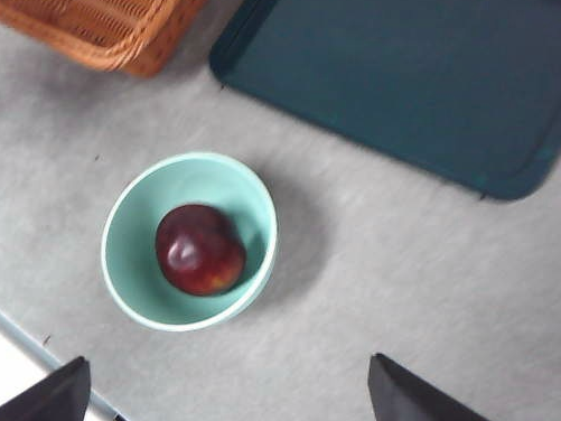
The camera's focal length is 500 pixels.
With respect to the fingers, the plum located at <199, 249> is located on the left.
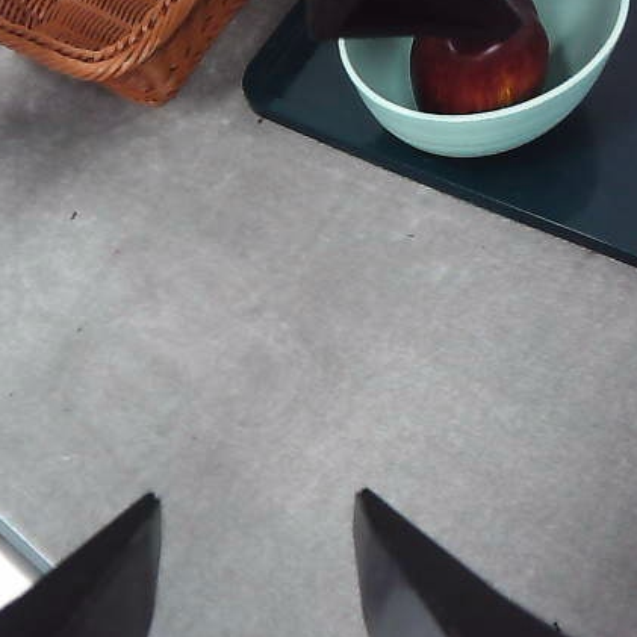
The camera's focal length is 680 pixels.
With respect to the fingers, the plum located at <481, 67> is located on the right.
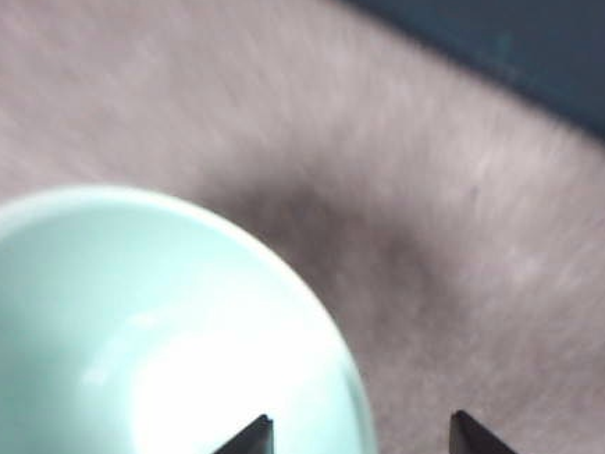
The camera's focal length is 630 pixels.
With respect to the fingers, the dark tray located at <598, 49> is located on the right.
